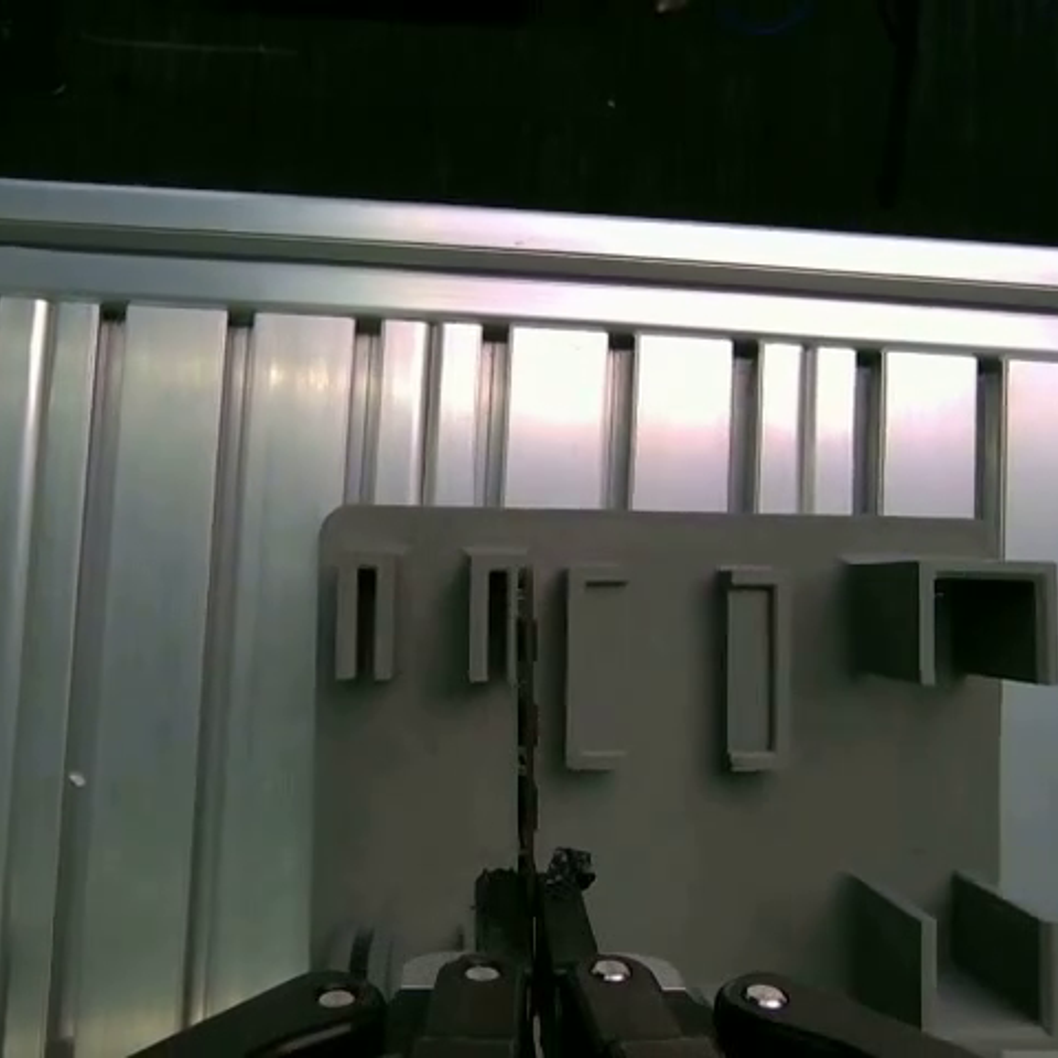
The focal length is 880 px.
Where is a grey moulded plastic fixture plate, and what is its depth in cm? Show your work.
Location: (779, 805)
Opposite edges: (317, 768), (998, 784)
Apparent size = √((998 - 317)² + (784 - 768)²) = 681 px
Actual size ≈ 20.7 cm
Distance = focal length × actual size / apparent size = 880 × 20.7 / 681 = 26.7 cm
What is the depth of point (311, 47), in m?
1.08
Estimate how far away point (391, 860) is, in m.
0.26
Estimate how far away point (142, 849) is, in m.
0.26
